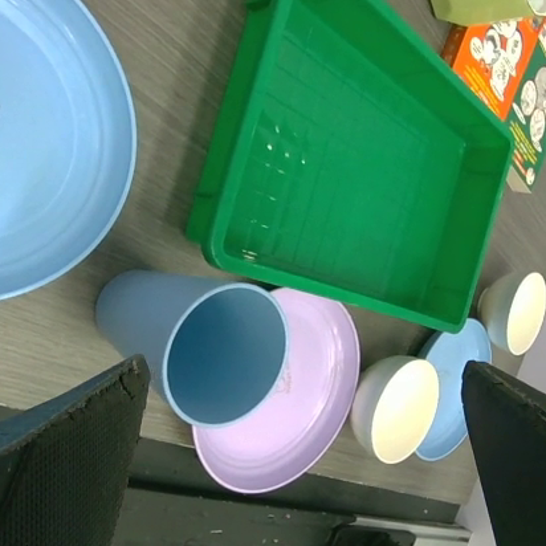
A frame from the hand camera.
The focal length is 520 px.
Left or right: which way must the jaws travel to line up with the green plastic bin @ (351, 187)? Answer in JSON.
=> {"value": "right"}
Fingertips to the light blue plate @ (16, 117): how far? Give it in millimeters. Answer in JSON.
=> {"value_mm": 274}
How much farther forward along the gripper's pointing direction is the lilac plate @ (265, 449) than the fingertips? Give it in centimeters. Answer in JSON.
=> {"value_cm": 13.2}
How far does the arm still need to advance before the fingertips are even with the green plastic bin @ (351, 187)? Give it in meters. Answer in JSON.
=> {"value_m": 0.338}
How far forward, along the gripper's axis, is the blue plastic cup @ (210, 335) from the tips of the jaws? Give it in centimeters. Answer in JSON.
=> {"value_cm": 13.3}
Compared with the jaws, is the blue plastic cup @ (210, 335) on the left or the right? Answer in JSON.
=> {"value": "left"}
